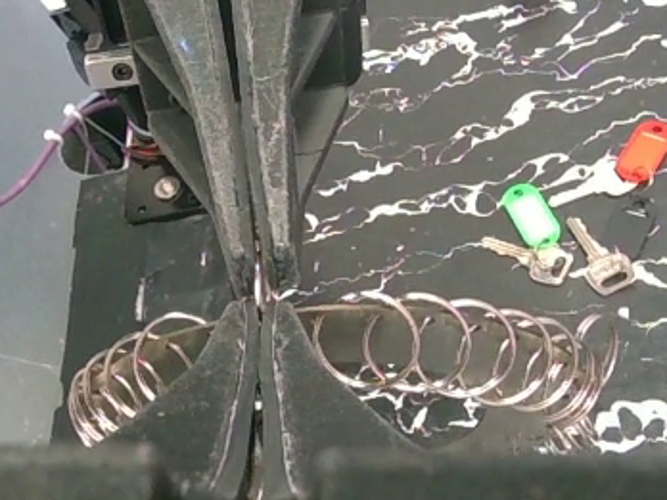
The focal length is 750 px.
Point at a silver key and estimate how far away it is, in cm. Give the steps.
Position in the image: (610, 272)
Opposite edges: (573, 235), (623, 286)
Span in pixels = √((623 - 573)² + (286 - 235)²) = 71 px
Actual span ≈ 3.9 cm
Distance from the camera = focal length · actual span / span in pixels = 750 · 3.9 / 71 = 41.2 cm
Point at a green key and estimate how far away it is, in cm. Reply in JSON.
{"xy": [526, 205], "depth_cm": 46.0}
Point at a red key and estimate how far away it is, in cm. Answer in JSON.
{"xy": [648, 144], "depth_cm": 45.7}
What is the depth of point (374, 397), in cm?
42.3
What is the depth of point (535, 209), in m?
0.46
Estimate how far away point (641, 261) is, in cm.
42.2
